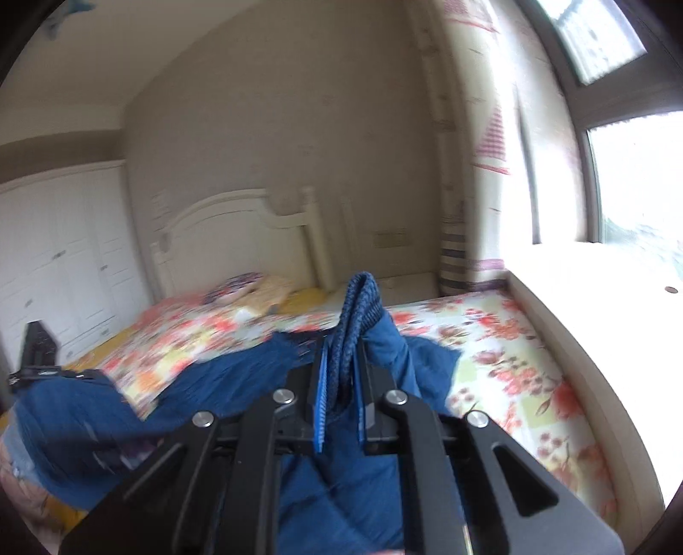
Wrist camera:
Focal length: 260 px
Q1. distance camera the blue garment at (222,384)
Measure in cm. Number only.
A1. 43.5

Q2. Of the two, the spot at (468,325) and the white headboard at (239,230), which is closest to the camera?
A2. spot at (468,325)

Q3. What's the as-the-crow-flies distance from the spot at (377,87) to the blue garment at (222,384), in cm? Number only.
A3. 141.4

Q4. depth check: the spot at (361,196) vs the flowered bedspread at (490,341), which is farther
A4. spot at (361,196)

Q5. Looking at this photo, what's the depth of the spot at (258,73), in cm? Number only.
A5. 121.6

Q6. Seen from the camera, which is farther off, the spot at (377,87) or the spot at (121,203)?
A6. spot at (121,203)

Q7. closer to camera: the spot at (424,268) or the spot at (448,207)?
A7. spot at (448,207)

